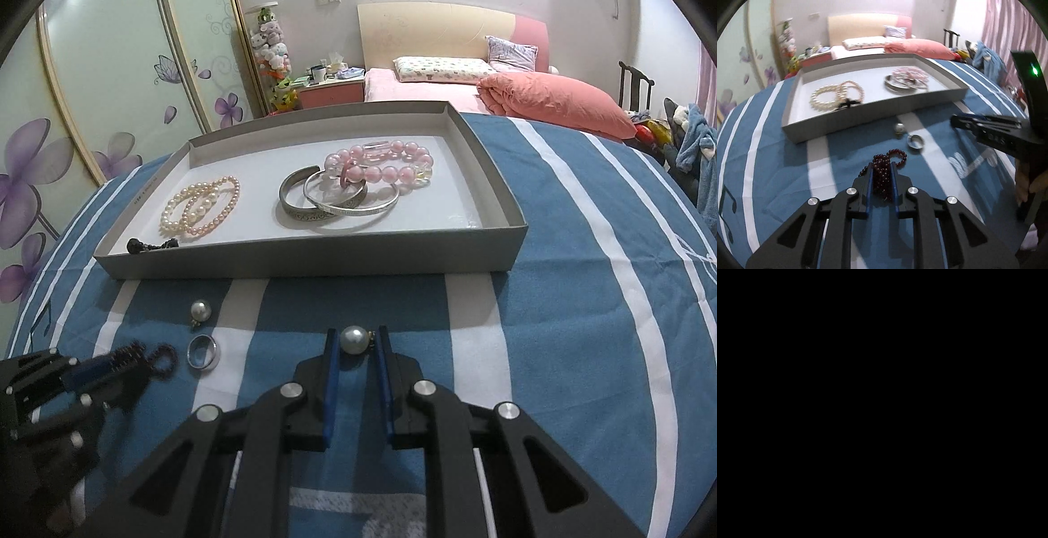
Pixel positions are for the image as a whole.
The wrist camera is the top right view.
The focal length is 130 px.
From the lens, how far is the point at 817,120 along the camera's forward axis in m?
0.129

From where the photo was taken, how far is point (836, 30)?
4.485 feet

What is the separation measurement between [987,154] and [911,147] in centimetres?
12.8

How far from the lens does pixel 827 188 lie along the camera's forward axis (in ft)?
0.365

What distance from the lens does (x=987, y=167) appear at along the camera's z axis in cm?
13.1

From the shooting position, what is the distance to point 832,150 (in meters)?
0.140

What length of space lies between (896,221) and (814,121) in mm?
132

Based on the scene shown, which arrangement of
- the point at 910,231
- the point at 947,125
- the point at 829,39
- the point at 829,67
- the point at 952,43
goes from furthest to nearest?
the point at 952,43
the point at 829,39
the point at 829,67
the point at 947,125
the point at 910,231

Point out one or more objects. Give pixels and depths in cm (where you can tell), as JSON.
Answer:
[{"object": "dark red bead bracelet", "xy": [885, 165]}, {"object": "striped bedspread", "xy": [778, 157], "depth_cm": 12.6}]

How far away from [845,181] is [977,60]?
2.123 metres

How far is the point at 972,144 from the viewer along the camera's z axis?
15.5 centimetres

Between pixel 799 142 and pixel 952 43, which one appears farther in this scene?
pixel 952 43

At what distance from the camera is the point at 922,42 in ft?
3.414

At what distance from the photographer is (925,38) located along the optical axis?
2.020 metres

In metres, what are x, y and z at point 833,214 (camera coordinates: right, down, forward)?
(-0.025, 0.042, 0.054)

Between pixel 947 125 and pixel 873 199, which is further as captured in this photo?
pixel 947 125

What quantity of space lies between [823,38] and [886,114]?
2135 mm

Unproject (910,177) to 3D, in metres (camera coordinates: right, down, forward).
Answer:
(0.029, 0.044, 0.125)
